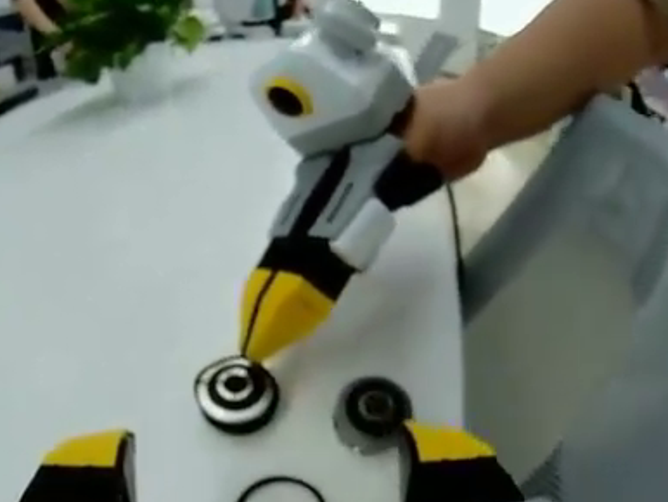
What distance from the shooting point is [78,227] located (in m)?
0.30

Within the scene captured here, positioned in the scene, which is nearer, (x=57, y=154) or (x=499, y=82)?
(x=499, y=82)

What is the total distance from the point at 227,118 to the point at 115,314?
425mm

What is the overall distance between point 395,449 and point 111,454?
0.488 ft

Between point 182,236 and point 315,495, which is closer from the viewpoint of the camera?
point 315,495

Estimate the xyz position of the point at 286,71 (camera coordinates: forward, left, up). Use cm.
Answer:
(17.4, 2.1, 9.3)

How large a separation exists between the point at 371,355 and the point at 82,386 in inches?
7.29

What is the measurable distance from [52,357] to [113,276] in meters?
0.09

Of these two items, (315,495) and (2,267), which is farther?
(2,267)

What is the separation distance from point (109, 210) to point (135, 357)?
7.99 inches

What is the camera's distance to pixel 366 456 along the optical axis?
175 millimetres

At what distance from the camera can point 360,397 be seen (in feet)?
0.60

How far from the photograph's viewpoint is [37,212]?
32.2 centimetres

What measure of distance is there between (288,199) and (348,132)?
5.9 cm

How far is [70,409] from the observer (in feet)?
0.54

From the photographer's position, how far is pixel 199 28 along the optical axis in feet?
2.14

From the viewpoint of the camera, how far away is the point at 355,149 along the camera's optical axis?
0.656 feet

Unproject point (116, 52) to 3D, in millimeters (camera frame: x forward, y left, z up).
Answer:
(558, 406, 403)

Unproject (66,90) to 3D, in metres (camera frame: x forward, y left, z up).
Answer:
(0.861, 0.817, 0.530)

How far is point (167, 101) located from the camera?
2.162 ft

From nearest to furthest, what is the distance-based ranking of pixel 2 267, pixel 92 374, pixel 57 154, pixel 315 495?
pixel 315 495 < pixel 92 374 < pixel 2 267 < pixel 57 154

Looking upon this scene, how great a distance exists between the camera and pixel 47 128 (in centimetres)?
56.1

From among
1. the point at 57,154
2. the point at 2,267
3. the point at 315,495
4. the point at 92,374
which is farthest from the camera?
the point at 57,154
